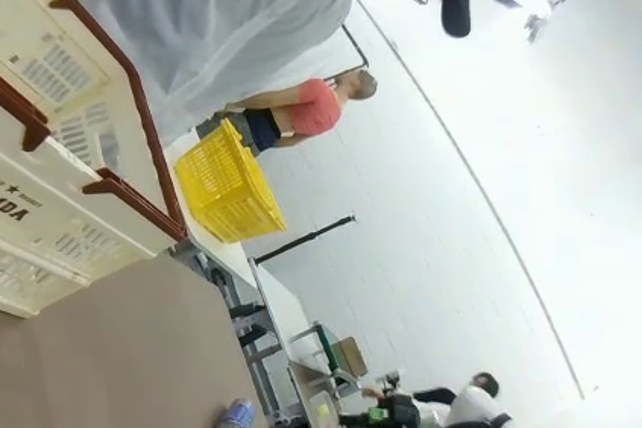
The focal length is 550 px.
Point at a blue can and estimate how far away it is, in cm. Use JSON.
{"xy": [232, 427], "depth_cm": 97.3}
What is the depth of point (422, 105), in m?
4.555
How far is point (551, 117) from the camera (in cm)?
403.2
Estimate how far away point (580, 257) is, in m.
3.857
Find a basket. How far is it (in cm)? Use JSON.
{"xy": [229, 196], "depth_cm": 150.0}
